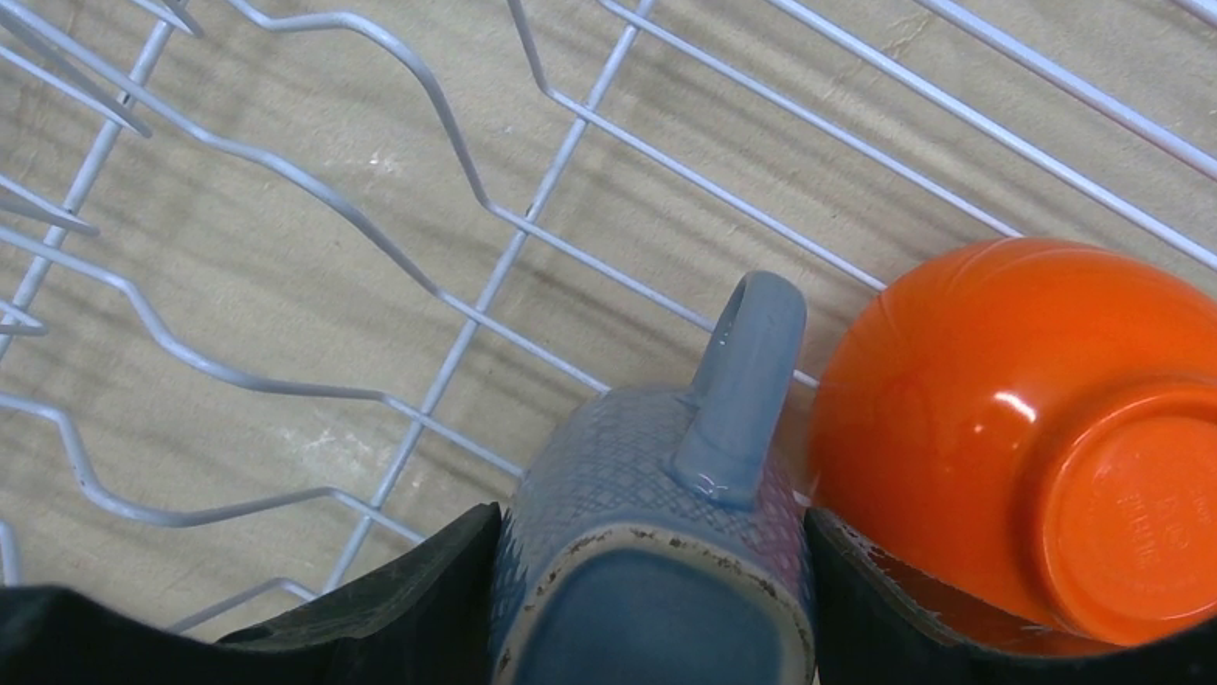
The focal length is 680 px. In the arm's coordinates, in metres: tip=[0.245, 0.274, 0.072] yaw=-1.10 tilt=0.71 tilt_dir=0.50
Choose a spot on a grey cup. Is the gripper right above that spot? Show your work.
Grey cup: pixel (652, 617)
Spot straight below the gripper: (656, 519)
Gap right in the image ≈ 0.001 m
Gap up in the image ≈ 0.000 m
Image right, in the arm's axes = (cos(yaw), sin(yaw)) = (cos(-1.10), sin(-1.10)) = (0.454, -0.891)
Image up, in the arm's axes = (-sin(yaw), cos(yaw)) = (0.891, 0.454)
Move = gap right × image right + gap up × image up = 0.001 × (0.454, -0.891) + 0.000 × (0.891, 0.454) = (0.000, -0.001) m
Target = tip + move = (0.245, 0.274) + (0.000, -0.001) = (0.245, 0.273) m
Length of the move = √(0.000² + (-0.001)²) = 0.001 m
Lined up (within 0.02 m)? 0.001 < 0.02, so yes
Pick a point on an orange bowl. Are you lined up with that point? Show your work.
Orange bowl: pixel (1059, 452)
Spot straight below the gripper: (656, 519)
Gap right in the image ≈ 0.075 m
Gap up in the image ≈ 0.018 m
Image right, in the arm's axes = (cos(yaw), sin(yaw)) = (cos(-1.10), sin(-1.10)) = (0.454, -0.891)
Image up, in the arm's axes = (-sin(yaw), cos(yaw)) = (0.891, 0.454)
Move = gap right × image right + gap up × image up = 0.075 × (0.454, -0.891) + 0.018 × (0.891, 0.454) = (0.050, -0.059) m
Target = tip + move = (0.245, 0.274) + (0.050, -0.059) = (0.295, 0.215) m
Length of the move = √(0.050² + (-0.059)²) = 0.077 m
Lined up (within 0.02 m)? 0.077 ≥ 0.02, so no
